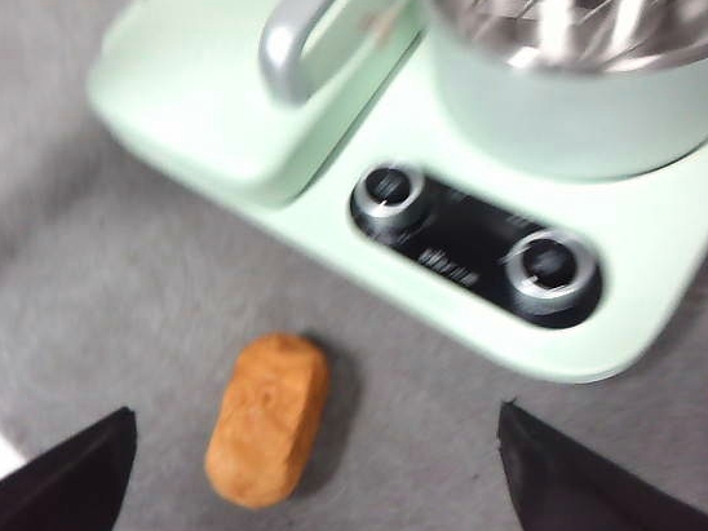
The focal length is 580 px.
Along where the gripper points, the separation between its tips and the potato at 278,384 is 15.7 centimeters.
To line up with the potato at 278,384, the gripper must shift left.
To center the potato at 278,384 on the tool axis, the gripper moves 2.0 centimeters to the left and 8.4 centimeters down.
